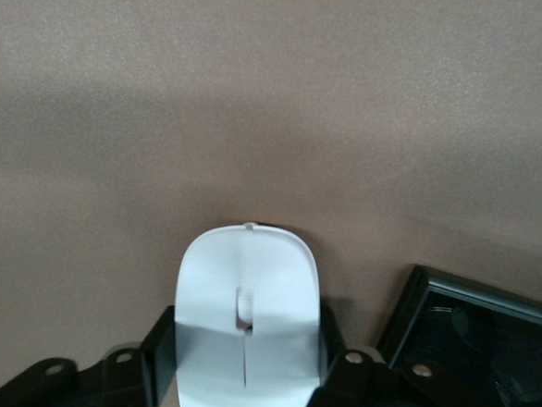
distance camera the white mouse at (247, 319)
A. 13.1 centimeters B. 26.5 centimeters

A.

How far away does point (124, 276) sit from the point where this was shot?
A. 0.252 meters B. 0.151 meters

B.

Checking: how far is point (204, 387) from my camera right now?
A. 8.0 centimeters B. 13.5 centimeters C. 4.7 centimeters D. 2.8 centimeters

B.

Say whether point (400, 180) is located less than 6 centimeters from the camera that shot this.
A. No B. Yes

A.

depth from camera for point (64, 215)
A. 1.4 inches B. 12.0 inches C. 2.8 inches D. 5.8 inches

D.

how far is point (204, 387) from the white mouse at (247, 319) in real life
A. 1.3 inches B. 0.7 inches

A.

